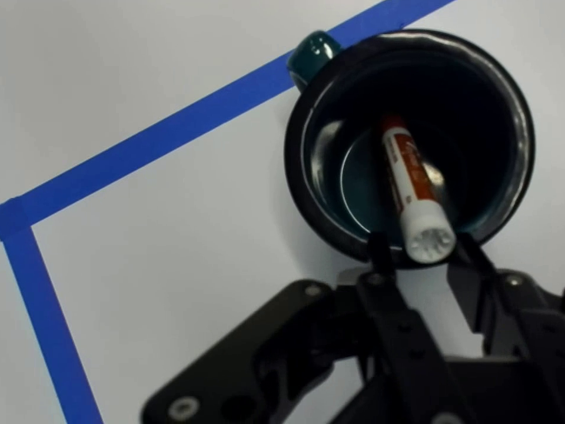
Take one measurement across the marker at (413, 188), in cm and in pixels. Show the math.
Real size: about 1.8 cm
Opposite edges: (392, 195), (434, 183)
Apparent size = sqrt((434 - 392)^2 + (195 - 183)^2) = 44 px
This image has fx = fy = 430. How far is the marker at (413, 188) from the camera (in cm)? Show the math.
Distance from the camera = focal length * real size / apparent size = 430 * 1.8 / 44 = 17.6 cm
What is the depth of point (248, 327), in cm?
10.4
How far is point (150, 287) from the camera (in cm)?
28.1
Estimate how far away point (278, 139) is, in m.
0.28
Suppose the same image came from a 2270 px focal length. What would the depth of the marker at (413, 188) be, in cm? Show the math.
Distance from the camera = focal length * real size / apparent size = 2270 * 1.8 / 44 = 92.9 cm
